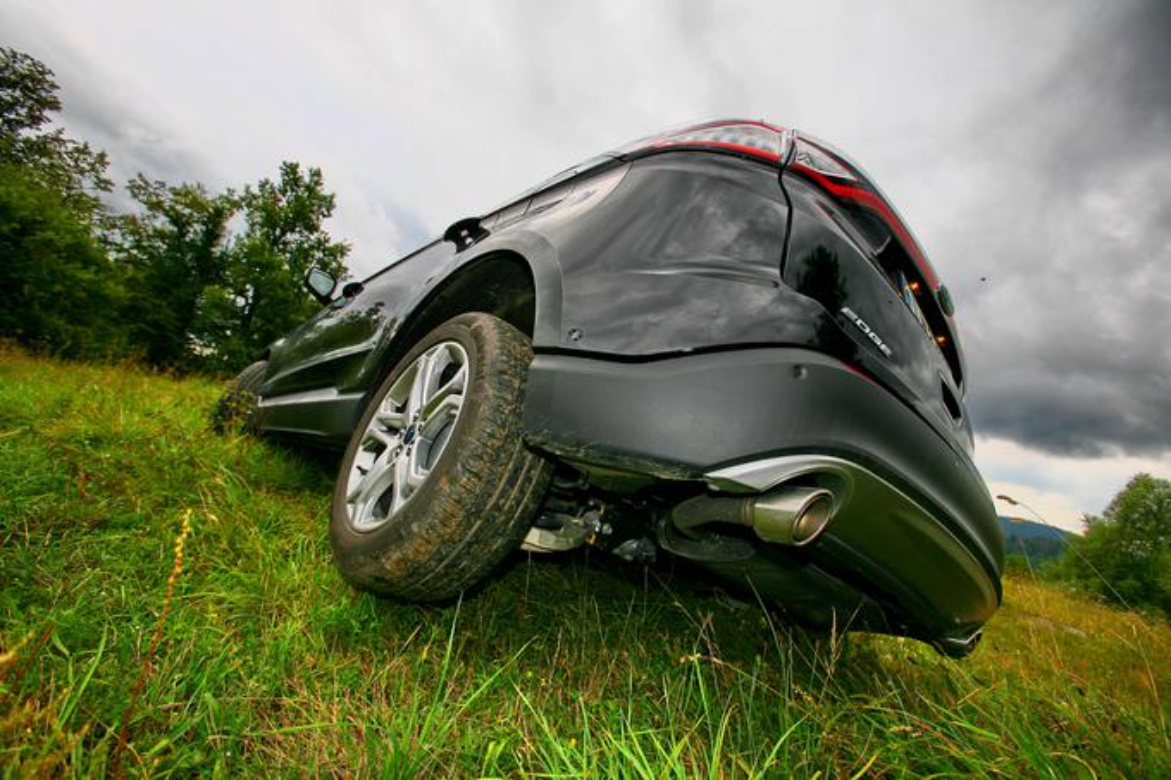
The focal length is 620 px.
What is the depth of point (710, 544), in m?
1.803
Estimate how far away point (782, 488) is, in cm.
159.6
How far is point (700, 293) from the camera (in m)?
1.702
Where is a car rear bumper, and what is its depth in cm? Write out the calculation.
Pixel: (784, 438)
Edge pixels: (539, 355), (1001, 555)
Apparent size = sqrt((1001 - 539)**2 + (555 - 355)**2) = 503 px
Real size ~ 136.5 cm
Distance from the camera = focal length * real size / apparent size = 620 * 136.5 / 503 = 168.3 cm
